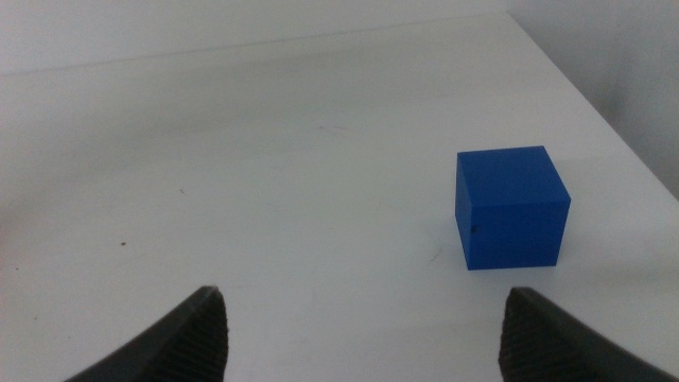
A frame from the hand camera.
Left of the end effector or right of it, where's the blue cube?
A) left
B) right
B
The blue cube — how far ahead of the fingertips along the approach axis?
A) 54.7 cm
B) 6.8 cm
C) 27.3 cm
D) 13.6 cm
D
